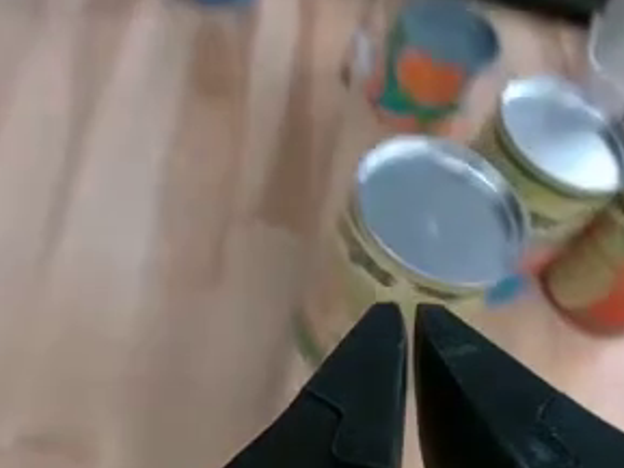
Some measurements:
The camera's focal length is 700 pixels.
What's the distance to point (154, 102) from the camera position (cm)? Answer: approximately 44.2 centimetres
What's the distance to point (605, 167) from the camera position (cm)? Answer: approximately 29.7 centimetres
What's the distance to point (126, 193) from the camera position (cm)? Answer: approximately 39.8 centimetres
